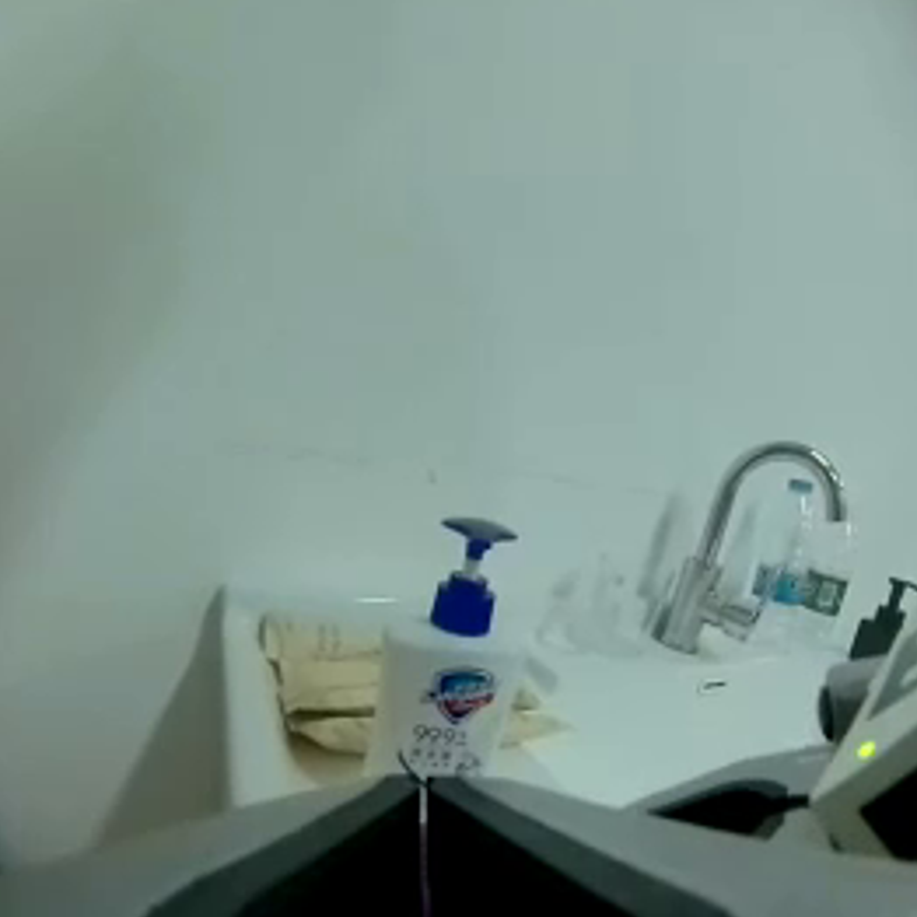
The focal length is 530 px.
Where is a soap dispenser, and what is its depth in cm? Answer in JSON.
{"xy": [449, 677], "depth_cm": 25.0}
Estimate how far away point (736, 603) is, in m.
0.54
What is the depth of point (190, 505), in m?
0.42
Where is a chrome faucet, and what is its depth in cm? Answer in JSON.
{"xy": [687, 607], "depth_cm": 56.9}
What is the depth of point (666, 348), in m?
0.56
